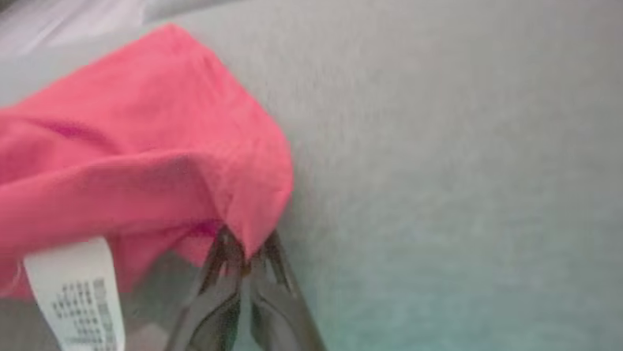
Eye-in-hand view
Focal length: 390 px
Question: Determine the distance from the garment at <50, 156> to point <344, 113>. Roughly is fine.
Answer: roughly 137mm

Question: What's the distance to the garment at <50, 156> from the camera position? Roughly is fine.
Answer: roughly 157mm

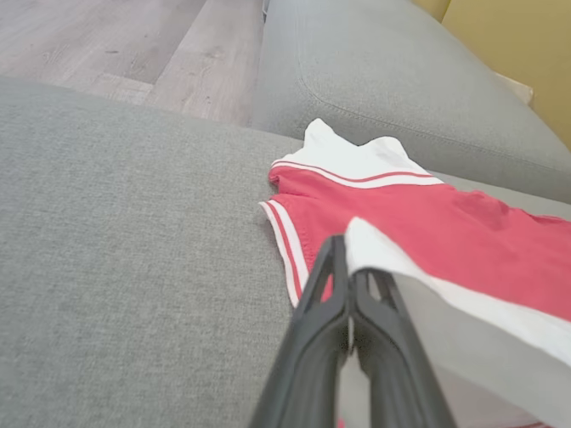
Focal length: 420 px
Question: Determine the distance from point <342, 88> to point <21, 259>. Roughly is fine.
Answer: roughly 484mm

Question: What's the distance to point <421, 370> from the camera position? Roughly is fine.
Answer: roughly 66mm

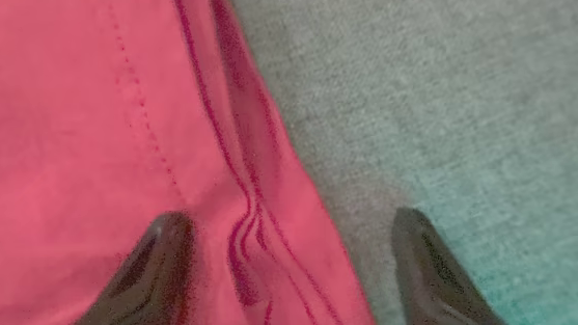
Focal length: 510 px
Question: Determine the distance from point <574, 286> to the hem at <227, 164>. Roughly is fine.
Answer: roughly 67mm

Question: What's the distance to the hem at <227, 164> from the camera position? Roughly is fine.
Answer: roughly 100mm

